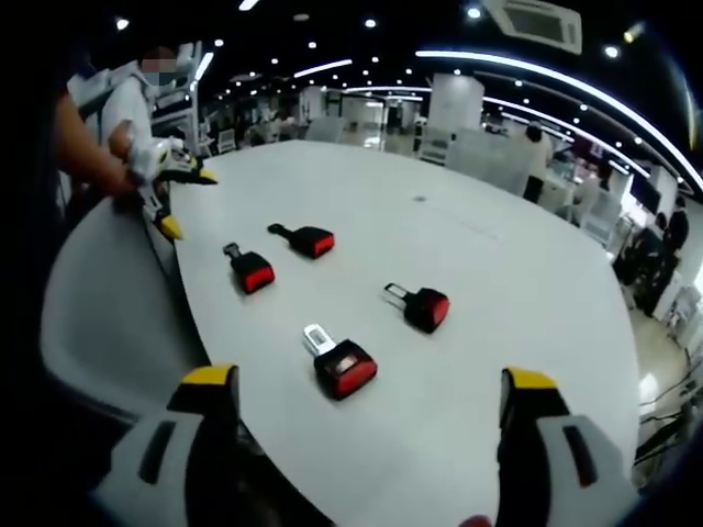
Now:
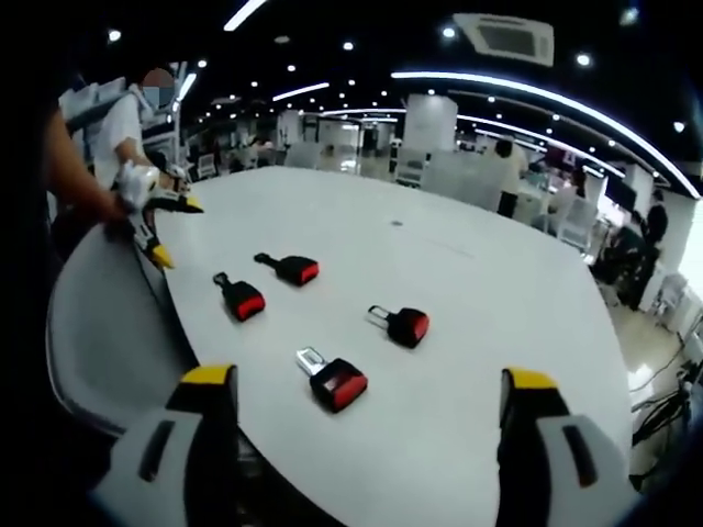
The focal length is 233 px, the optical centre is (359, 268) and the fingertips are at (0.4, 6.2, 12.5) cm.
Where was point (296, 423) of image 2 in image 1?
[295, 408]
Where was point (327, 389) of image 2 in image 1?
[332, 373]
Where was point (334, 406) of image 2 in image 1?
[338, 393]
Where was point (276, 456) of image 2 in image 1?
[272, 445]
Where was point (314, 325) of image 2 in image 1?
[326, 300]
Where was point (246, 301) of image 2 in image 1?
[255, 272]
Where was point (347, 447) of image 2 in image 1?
[348, 439]
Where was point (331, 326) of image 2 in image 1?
[343, 302]
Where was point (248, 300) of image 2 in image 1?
[257, 271]
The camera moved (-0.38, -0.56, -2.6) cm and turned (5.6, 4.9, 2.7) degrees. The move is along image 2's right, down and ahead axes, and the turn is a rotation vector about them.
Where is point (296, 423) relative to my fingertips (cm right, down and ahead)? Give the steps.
Same point in image 1: (295, 408)
Lens distortion: too large to triangulate
Depth ≈ 19.4 cm
Right of the camera ≈ -6.5 cm
Down from the camera ≈ 16.0 cm
Offset = (right, down, depth) − fingertips = (-6.5, 16.0, 19.4) − (0.4, 6.2, 12.5) = (-6.9, 9.8, 6.9) cm
Between the fingers? no
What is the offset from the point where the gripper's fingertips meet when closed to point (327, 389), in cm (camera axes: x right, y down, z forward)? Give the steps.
Same point in image 1: (332, 373)
Lens distortion: too large to triangulate
Depth ≈ 20.8 cm
Right of the camera ≈ -3.2 cm
Down from the camera ≈ 12.1 cm
Offset = (right, down, depth) − fingertips = (-3.2, 12.1, 20.8) − (0.4, 6.2, 12.5) = (-3.6, 5.9, 8.3) cm
Between the fingers? no
